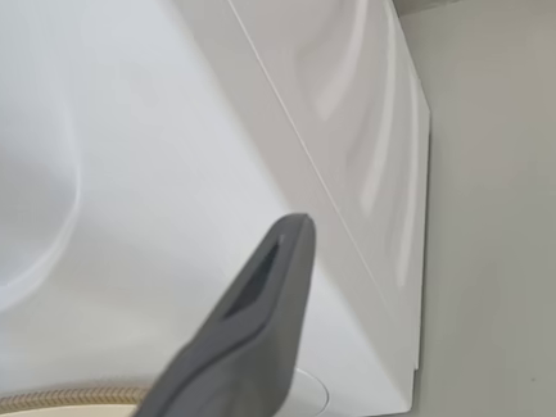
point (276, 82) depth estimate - 37.0 centimetres
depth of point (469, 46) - 87.2 centimetres
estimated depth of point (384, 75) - 59.5 centimetres
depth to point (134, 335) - 47.9 centimetres
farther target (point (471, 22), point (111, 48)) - point (471, 22)
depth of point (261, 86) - 35.4 centimetres
